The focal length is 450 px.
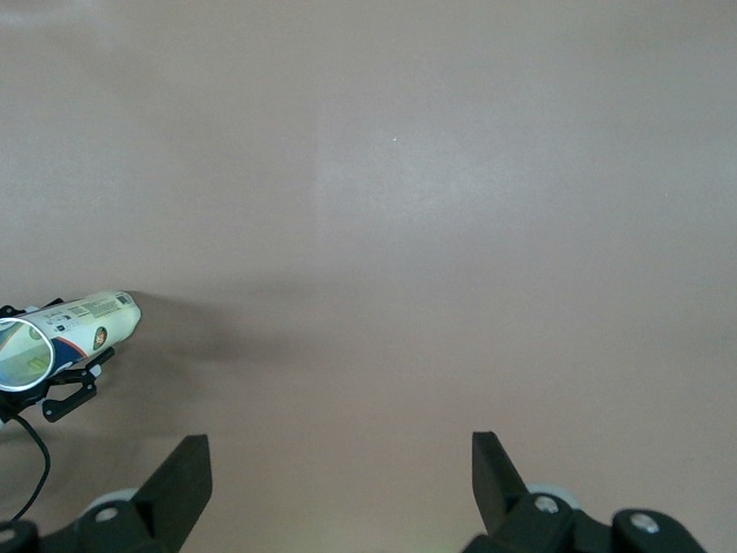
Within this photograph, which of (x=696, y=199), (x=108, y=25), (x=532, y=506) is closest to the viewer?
(x=532, y=506)

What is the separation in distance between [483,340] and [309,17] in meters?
0.523

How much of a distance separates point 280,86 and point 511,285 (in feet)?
1.438

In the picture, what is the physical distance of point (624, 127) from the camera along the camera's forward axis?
0.644 metres

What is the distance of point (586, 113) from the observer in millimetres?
640

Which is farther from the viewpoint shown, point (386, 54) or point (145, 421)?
point (145, 421)

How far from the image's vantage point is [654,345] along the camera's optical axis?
2.251 ft

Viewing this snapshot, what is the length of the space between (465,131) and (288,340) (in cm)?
39.7

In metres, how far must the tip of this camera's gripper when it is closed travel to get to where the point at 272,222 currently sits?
0.512

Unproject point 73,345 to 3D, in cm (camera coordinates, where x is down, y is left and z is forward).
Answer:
(7.0, 31.4, 46.5)

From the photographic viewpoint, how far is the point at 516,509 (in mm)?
106

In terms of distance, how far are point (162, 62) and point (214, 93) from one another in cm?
8.0

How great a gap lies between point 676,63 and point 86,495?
42.66 inches

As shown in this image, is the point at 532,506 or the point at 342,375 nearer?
the point at 532,506

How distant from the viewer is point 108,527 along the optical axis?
0.324 feet

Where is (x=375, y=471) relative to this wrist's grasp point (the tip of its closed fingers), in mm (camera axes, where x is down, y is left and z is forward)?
(241, -18, 526)

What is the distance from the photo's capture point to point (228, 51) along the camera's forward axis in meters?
0.609

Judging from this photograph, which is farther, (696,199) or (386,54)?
(696,199)

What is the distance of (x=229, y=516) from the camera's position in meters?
0.689

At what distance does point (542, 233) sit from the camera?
0.658 m

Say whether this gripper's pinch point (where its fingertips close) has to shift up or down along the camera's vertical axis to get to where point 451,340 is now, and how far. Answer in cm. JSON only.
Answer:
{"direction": "down", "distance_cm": 3.4}

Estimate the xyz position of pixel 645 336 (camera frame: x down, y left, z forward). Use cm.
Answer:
(9.1, -42.4, 68.4)

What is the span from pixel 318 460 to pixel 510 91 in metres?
0.616

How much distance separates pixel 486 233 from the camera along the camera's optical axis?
655 mm

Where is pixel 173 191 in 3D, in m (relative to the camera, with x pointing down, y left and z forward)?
(-0.123, 0.280, 0.628)

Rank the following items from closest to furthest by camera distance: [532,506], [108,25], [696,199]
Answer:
[532,506] < [108,25] < [696,199]

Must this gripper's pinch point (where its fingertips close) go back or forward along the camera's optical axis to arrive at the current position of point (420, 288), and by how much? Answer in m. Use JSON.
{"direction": "forward", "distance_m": 0.496}
